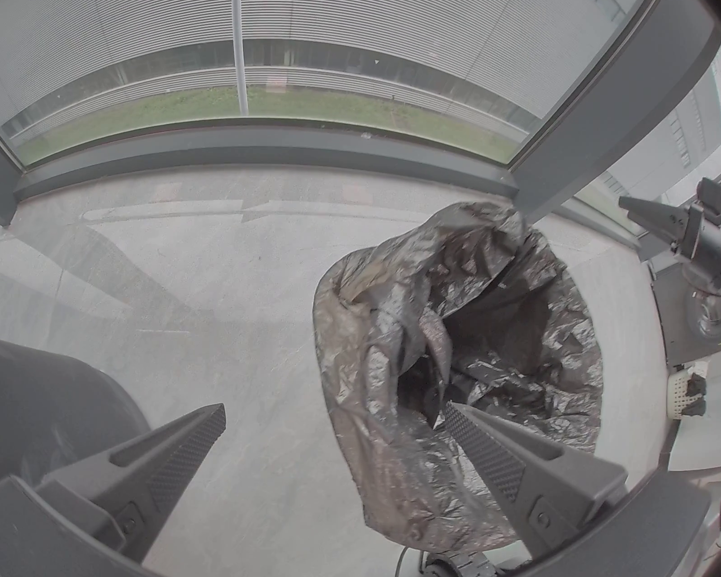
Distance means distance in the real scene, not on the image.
The vector from the point at (x=331, y=172) to the point at (x=278, y=376) has a length of 0.391 m.
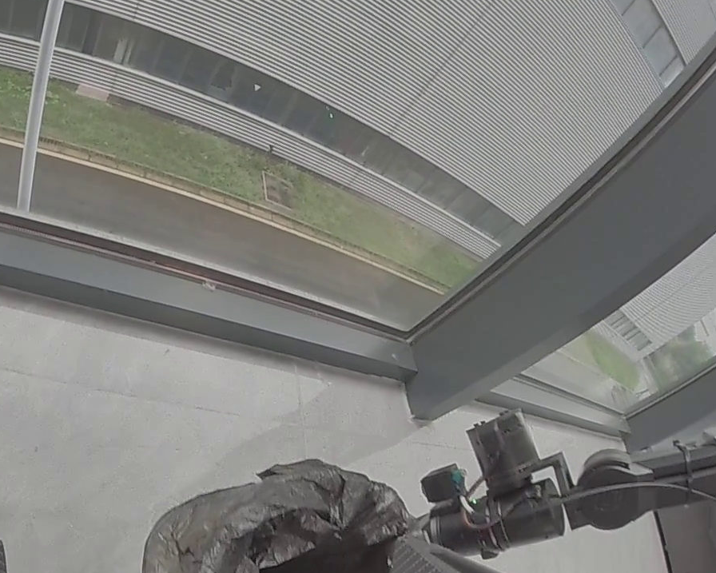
The vector from the point at (x=334, y=391) to the point at (x=173, y=320) has a length of 0.304 m.
